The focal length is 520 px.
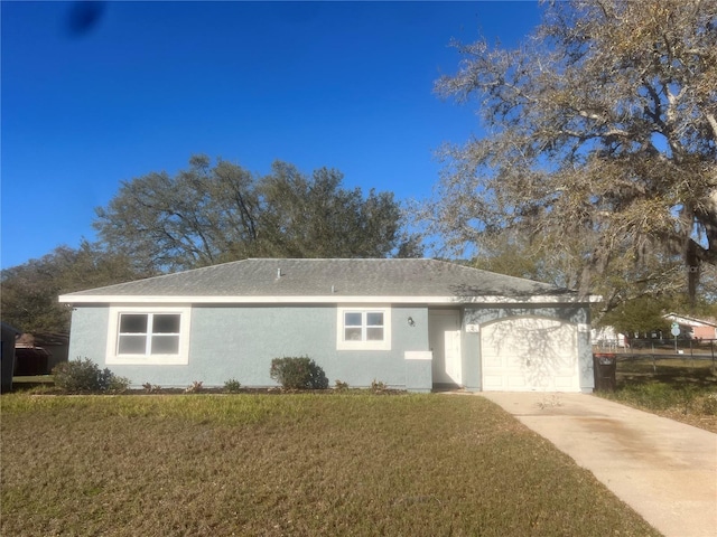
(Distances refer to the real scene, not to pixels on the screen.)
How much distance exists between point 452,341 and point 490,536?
10932 millimetres

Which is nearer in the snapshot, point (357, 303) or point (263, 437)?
point (263, 437)

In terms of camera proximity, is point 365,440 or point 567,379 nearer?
point 365,440

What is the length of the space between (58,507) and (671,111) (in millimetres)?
11956

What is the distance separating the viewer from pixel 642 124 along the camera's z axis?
35.9 ft

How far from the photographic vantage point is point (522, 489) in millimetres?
5719

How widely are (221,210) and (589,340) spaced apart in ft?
83.0

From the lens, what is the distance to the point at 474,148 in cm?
1210

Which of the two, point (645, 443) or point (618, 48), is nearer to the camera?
point (645, 443)

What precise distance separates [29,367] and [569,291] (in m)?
23.8

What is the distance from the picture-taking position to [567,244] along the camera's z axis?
35.5 feet

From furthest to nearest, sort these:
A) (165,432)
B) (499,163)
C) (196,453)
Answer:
(499,163), (165,432), (196,453)

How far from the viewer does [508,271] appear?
2883 centimetres

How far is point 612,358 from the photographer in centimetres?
1445

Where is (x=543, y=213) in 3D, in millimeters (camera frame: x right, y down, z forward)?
(4024, -1203, 11359)

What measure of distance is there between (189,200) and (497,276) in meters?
23.4

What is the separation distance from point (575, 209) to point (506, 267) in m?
18.4

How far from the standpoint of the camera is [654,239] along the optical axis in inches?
418

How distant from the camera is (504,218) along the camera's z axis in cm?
1192

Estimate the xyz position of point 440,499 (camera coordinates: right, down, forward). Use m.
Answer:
(0.85, 2.38, 5.38)

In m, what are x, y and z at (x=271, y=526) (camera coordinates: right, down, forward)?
(-0.78, 2.33, 4.73)

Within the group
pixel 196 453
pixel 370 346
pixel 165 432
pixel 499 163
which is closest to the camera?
pixel 196 453

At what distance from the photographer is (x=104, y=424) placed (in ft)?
29.9
